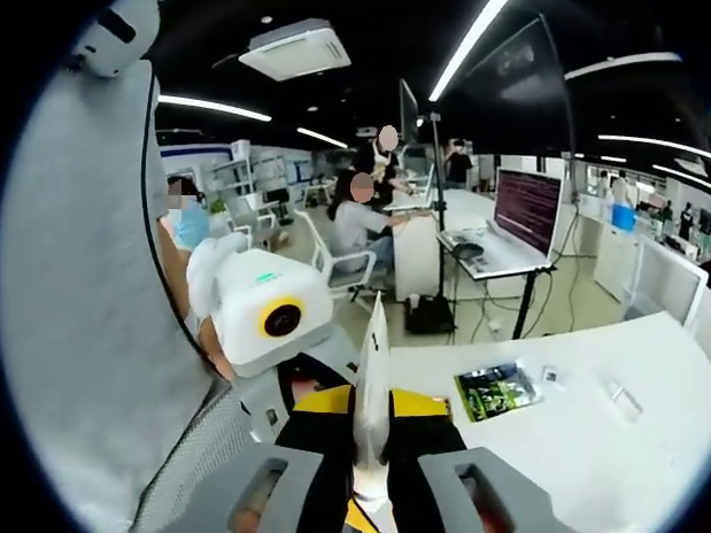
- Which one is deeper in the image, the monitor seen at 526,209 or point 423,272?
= point 423,272
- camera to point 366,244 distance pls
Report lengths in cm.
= 174.3
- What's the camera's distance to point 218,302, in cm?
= 12.1
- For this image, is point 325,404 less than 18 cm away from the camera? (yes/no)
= yes
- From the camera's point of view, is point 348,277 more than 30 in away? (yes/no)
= yes
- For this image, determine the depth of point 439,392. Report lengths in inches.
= 14.7
